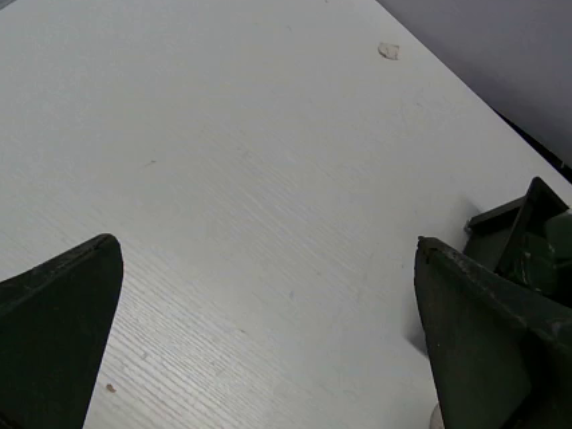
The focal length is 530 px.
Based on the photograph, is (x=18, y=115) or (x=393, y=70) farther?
(x=393, y=70)

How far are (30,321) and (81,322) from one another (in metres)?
0.024

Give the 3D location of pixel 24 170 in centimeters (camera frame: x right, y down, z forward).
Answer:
(-18.7, -3.1, 37.2)

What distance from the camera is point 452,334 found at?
0.382 ft

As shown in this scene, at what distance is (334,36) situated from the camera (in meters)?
0.550

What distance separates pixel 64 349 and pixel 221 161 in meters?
0.340

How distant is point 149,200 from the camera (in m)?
0.406

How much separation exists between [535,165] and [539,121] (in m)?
0.067

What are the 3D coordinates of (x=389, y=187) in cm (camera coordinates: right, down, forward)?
(10.1, -2.7, 51.5)

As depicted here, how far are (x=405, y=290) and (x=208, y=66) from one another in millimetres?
270

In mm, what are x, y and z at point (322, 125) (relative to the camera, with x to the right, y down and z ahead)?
(35, -86, 503)

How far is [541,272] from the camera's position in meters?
0.459

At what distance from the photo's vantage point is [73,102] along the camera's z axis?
15.90 inches

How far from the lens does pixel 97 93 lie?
41.5 centimetres

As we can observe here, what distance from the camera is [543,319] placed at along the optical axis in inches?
3.40

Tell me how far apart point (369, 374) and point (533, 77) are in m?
0.405

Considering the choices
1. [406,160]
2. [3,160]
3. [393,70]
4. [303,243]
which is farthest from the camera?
[393,70]

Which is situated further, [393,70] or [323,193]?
[393,70]

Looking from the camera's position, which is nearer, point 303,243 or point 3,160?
point 3,160

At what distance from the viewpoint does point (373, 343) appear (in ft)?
1.476

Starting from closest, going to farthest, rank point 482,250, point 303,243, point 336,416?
point 336,416, point 303,243, point 482,250

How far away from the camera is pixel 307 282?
1.452 ft

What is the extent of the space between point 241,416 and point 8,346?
318mm
